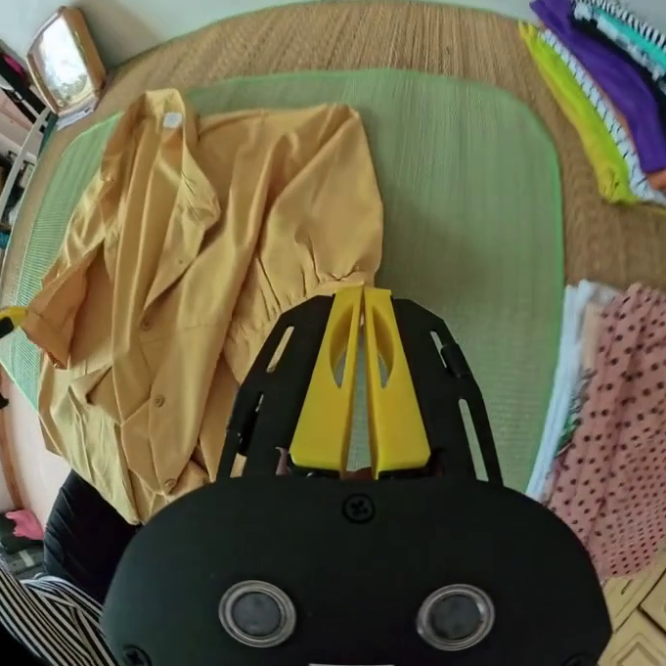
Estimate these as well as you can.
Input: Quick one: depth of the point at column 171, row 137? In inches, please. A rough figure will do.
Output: 12 inches
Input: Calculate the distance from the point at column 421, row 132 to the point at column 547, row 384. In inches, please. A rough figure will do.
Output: 12 inches
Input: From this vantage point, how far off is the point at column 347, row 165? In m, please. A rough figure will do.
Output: 0.26 meters
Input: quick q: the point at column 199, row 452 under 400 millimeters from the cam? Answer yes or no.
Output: yes
